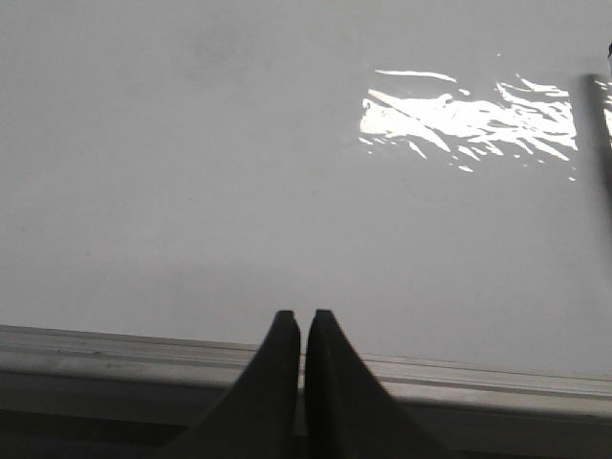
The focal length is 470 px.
[request] Report the depth value at the point at (118, 231). In inches, please.
[reply] Approx. 9.1 inches
[request] Range to the point at (216, 228)? In inches, please.
[reply] Approx. 9.2 inches
[request] Guess how far the point at (158, 143) is from the lens. In inches, please.
[reply] Approx. 9.7 inches
